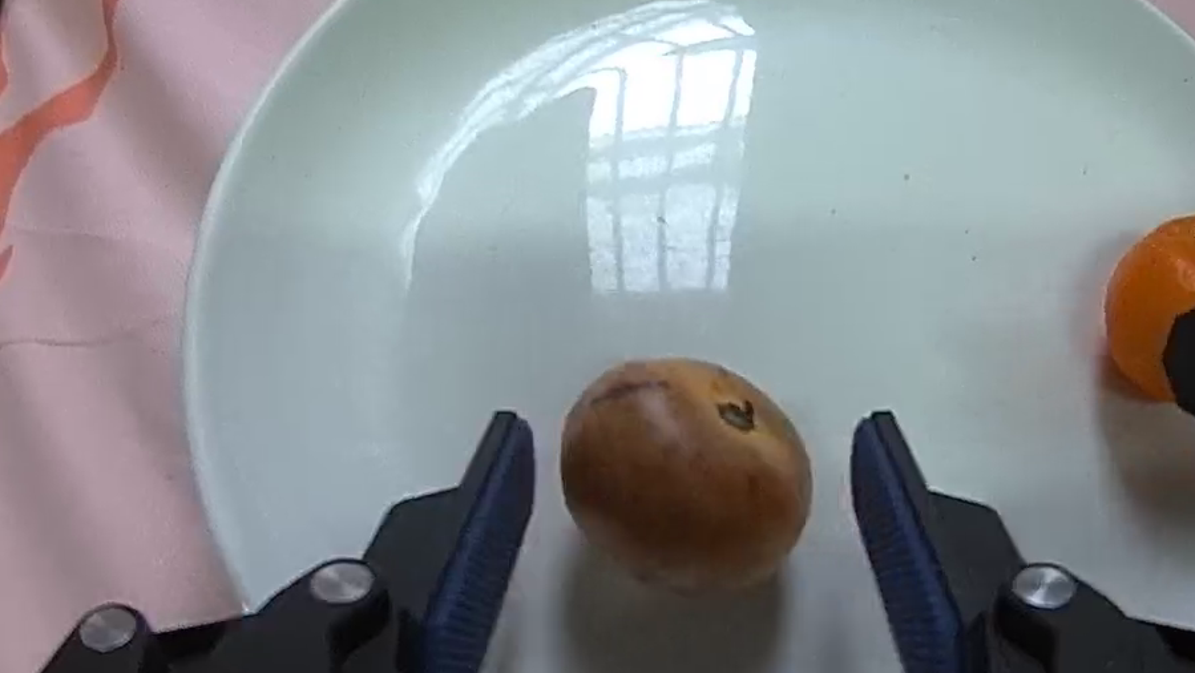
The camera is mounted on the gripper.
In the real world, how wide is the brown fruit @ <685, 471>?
3.6 cm.
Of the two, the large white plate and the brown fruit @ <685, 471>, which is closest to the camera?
The brown fruit.
